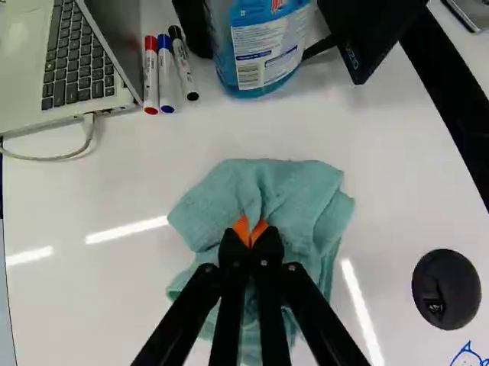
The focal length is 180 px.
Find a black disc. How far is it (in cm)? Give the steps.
Location: (446, 288)
Edges: (446, 248), (446, 330)
Span in the image = 330 - 248 = 82 px
True span: about 9.1 cm
Depth = focal length * true span / span in the image = 180 * 9.1 / 82 = 20.0 cm
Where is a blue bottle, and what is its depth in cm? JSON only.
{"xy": [260, 52], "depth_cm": 18.6}
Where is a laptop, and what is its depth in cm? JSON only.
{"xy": [72, 58], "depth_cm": 25.1}
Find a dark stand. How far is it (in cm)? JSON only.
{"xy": [364, 33], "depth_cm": 18.0}
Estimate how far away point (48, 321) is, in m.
0.20
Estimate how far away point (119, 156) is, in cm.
23.7
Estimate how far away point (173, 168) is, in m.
0.23
